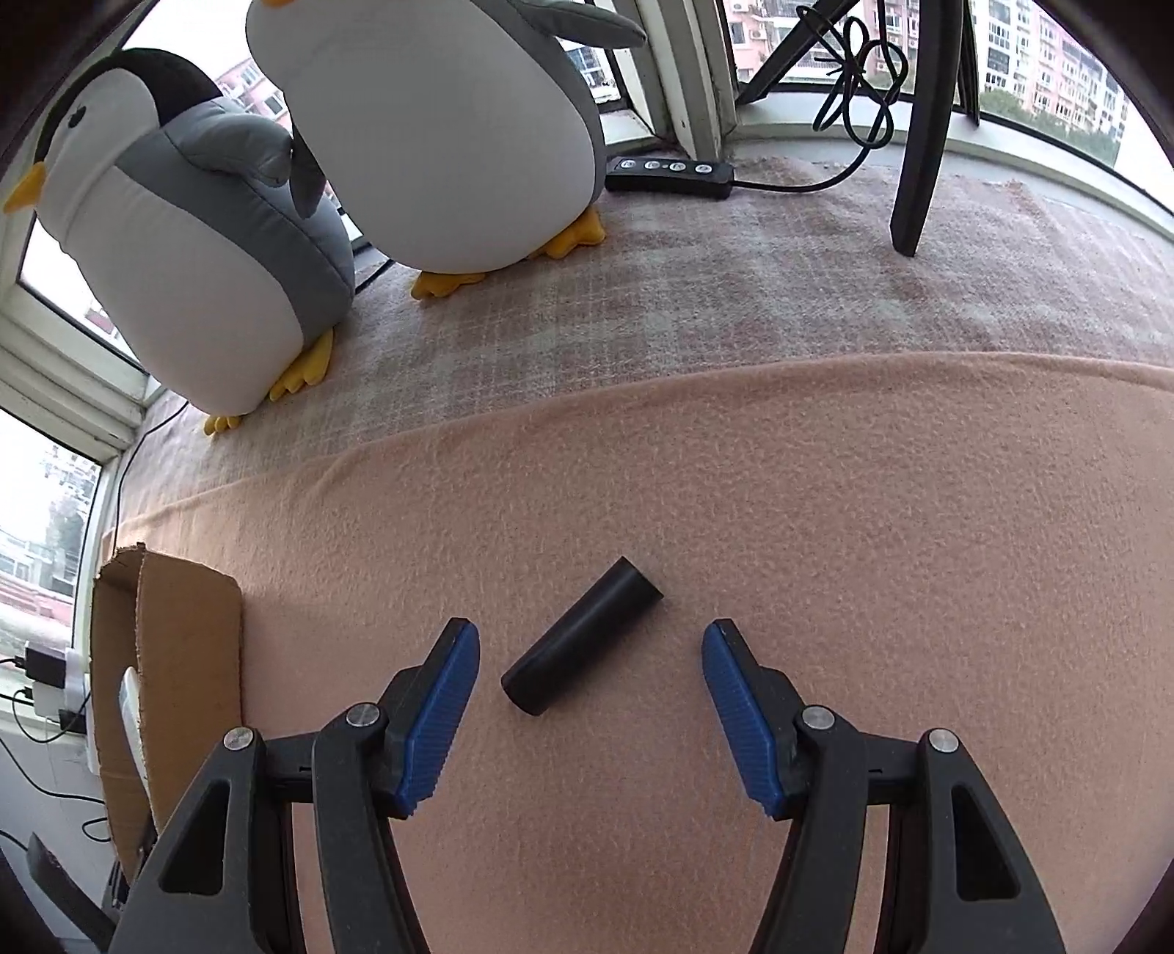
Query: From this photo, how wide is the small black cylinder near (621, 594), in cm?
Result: The small black cylinder near (621, 594): about 1.6 cm.
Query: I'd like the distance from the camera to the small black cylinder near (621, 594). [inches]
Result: 4.7 in, roughly.
